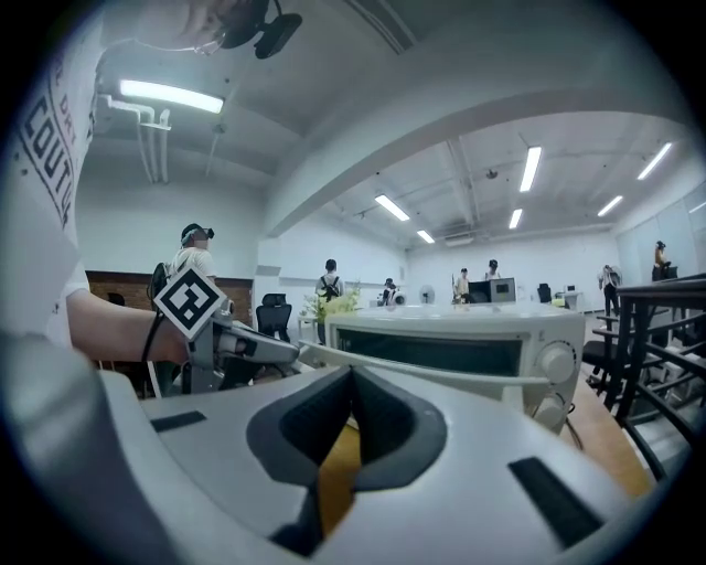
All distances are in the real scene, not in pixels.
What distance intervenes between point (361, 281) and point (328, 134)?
3366mm

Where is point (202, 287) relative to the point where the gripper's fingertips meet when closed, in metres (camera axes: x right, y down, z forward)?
(-0.173, -0.048, 0.046)

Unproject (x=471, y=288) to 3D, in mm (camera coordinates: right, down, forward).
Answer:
(2030, 101, 2604)

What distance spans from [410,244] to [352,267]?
3.198 m

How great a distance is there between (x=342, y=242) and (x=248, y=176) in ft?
7.965

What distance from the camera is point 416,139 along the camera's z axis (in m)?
0.943

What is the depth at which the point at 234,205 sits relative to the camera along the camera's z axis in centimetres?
223.7

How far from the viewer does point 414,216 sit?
4.595m

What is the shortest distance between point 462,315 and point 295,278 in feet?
10.246

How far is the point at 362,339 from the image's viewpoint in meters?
0.314

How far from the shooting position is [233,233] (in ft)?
7.348

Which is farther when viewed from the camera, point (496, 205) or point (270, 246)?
point (496, 205)

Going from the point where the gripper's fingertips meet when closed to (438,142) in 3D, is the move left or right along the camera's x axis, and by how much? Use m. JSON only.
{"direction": "right", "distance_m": 0.614}

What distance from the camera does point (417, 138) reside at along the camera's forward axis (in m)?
0.933

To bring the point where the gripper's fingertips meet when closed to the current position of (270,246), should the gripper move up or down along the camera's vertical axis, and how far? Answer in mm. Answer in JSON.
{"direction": "up", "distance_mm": 640}

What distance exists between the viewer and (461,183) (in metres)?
3.029

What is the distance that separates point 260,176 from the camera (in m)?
2.320

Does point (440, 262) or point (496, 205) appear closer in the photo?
point (496, 205)

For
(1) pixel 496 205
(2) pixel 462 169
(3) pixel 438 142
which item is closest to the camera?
(3) pixel 438 142

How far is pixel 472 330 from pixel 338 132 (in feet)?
6.684

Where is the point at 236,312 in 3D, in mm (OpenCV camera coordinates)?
(-1945, 485, 2322)

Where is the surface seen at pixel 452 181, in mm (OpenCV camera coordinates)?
(2087, -2211, 2996)

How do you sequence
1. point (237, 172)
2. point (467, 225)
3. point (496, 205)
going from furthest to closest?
point (467, 225)
point (496, 205)
point (237, 172)

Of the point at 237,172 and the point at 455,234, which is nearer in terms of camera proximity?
the point at 237,172

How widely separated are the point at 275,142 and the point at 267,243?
5.121 ft

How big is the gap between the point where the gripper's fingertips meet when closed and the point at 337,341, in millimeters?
239

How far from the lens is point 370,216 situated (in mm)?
4278
